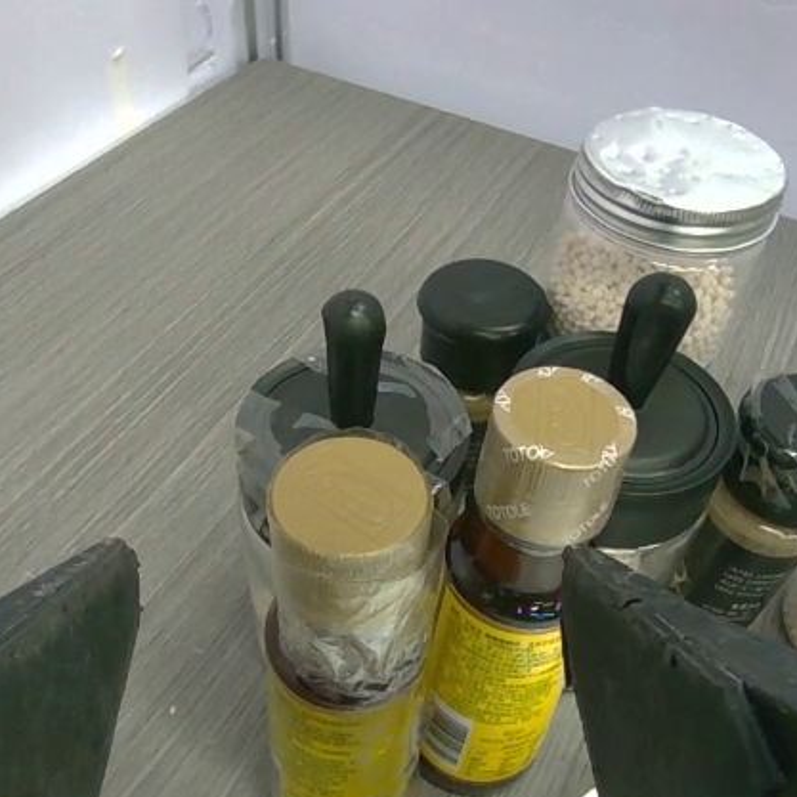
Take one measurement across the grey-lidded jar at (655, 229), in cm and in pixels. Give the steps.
Real span ≈ 5.6 cm
Edge pixels: (564, 206), (758, 255)
Span in pixels = sqrt((758 - 564)^2 + (255 - 206)^2) = 200 px
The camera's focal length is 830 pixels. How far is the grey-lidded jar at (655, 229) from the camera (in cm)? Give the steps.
Distance from the camera = focal length * real span / span in pixels = 830 * 5.6 / 200 = 23.2 cm
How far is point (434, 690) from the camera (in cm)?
22.7
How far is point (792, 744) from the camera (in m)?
0.070
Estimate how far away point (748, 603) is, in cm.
26.5
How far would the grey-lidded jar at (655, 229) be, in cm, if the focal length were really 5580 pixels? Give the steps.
Distance from the camera = focal length * real span / span in pixels = 5580 * 5.6 / 200 = 156.2 cm
